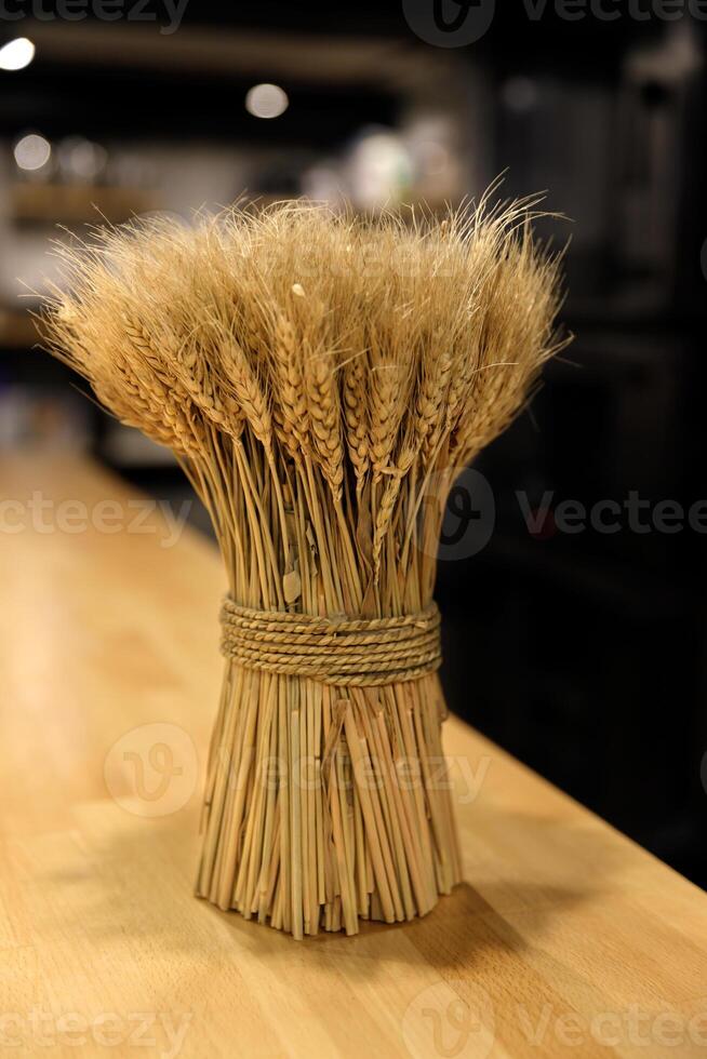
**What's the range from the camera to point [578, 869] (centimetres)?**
About 93.5 cm.

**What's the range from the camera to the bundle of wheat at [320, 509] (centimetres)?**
About 82.0 cm.

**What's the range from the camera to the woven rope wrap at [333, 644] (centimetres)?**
About 82.7 cm.

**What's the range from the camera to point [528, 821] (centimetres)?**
About 99.8 cm.

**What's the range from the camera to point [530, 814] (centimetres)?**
About 100.9 cm.

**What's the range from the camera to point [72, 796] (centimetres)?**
About 104.6 cm.

